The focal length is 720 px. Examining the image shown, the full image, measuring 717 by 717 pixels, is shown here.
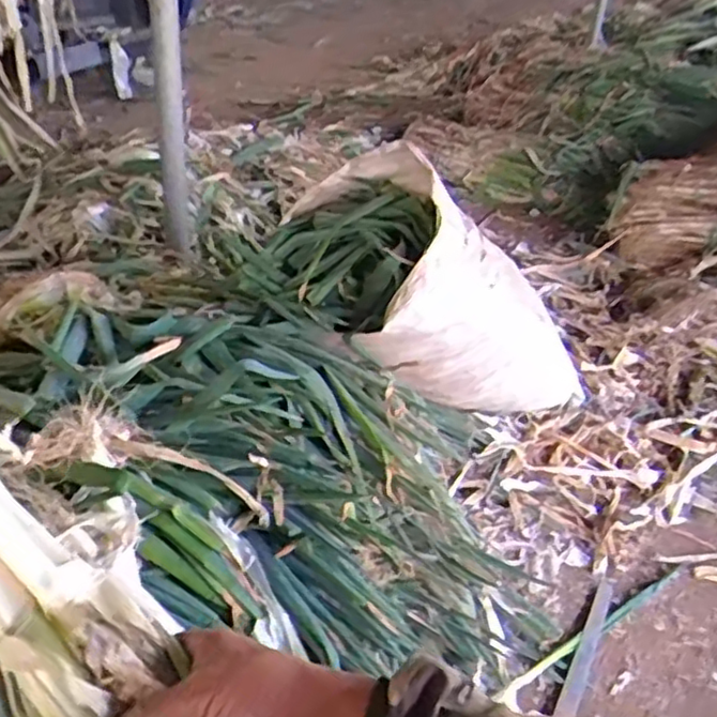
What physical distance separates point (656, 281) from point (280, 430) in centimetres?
150.8

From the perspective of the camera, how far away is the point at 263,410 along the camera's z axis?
3.511ft

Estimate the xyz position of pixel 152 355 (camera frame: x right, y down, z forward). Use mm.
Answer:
(-307, -4, 1072)

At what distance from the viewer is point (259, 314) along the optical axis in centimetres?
127.6

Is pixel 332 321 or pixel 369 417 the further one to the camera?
pixel 332 321

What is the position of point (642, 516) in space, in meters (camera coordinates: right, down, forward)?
(0.562, 0.312, 1.426)

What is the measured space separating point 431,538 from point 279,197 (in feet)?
4.983

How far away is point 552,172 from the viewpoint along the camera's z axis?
105.86 inches

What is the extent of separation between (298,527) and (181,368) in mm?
337

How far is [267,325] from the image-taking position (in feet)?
4.106

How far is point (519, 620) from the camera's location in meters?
1.134

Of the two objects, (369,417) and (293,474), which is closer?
(293,474)

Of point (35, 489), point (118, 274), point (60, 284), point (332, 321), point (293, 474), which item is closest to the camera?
point (35, 489)

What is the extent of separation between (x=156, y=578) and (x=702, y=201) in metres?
1.894

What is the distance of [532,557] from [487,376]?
0.362m

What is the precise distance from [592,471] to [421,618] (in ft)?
2.055

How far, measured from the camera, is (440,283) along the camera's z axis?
1205mm

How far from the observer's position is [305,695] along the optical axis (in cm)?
46.3

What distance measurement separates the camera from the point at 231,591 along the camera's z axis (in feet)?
2.933

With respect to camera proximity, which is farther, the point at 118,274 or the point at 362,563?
the point at 118,274

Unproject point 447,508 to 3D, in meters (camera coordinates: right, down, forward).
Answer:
(0.139, 0.233, 1.119)

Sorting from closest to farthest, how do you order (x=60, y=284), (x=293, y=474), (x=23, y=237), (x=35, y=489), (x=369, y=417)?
(x=35, y=489) < (x=293, y=474) < (x=369, y=417) < (x=60, y=284) < (x=23, y=237)

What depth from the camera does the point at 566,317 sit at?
2.005 meters
